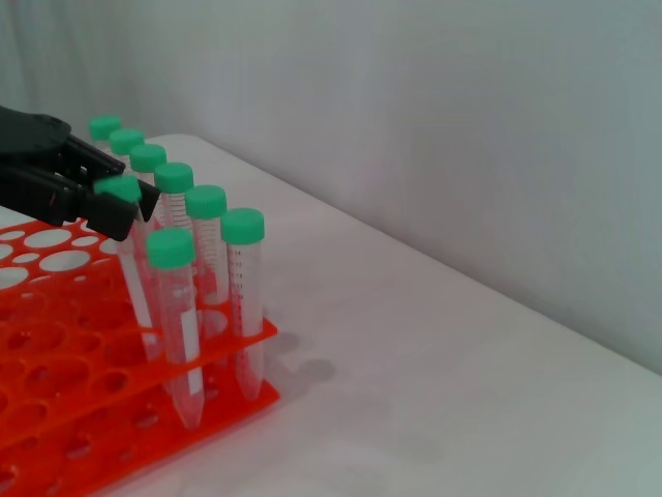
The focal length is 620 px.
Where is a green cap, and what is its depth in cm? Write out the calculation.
Pixel: (242, 225)
Endpoints: (221, 226), (264, 226)
Span in the image = 264 - 221 = 43 px
True span ≈ 2.0 cm
Depth = focal length · true span / span in the image = 620 · 2.0 / 43 = 28.8 cm
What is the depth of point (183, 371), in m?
0.307
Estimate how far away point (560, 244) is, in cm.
44.3
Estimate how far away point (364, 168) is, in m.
0.565
